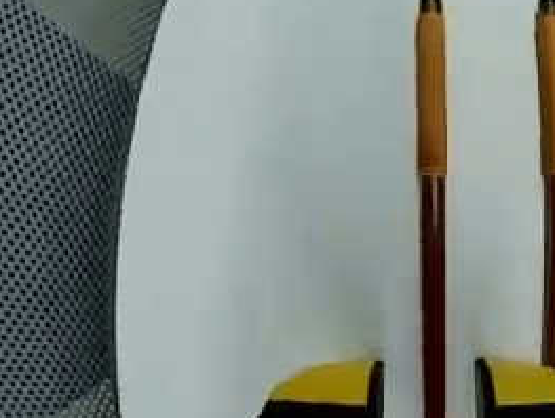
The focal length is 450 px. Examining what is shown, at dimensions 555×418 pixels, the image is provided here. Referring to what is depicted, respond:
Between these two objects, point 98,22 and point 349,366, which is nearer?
point 349,366

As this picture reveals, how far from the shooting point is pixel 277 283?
137mm

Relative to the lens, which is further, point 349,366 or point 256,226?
point 256,226

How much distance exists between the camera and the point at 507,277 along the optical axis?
11.5 centimetres

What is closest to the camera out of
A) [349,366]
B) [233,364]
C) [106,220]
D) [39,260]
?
[349,366]

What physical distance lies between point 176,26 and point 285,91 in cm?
5.9

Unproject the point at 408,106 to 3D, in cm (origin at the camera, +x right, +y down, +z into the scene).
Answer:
(4.0, -3.2, 13.1)

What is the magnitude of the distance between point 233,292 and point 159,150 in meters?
0.056

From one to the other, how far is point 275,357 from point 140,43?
142 millimetres

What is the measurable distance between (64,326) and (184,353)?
0.203ft

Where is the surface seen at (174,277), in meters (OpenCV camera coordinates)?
(-0.036, 0.023, 0.149)

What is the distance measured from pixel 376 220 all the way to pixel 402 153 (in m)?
0.022

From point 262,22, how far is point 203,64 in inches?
1.04

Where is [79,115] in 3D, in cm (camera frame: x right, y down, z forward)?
(-8.6, -3.6, 17.3)

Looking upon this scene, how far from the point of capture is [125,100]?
0.610 ft

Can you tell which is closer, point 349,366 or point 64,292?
point 349,366

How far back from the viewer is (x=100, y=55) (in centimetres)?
17.7

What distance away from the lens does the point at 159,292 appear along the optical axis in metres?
0.150

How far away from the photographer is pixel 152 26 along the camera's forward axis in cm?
19.1

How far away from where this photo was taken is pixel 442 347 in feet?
0.389

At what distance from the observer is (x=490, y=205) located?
0.119 m

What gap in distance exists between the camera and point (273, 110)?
0.145m

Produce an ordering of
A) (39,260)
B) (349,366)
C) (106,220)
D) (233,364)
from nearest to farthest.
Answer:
(349,366)
(233,364)
(39,260)
(106,220)
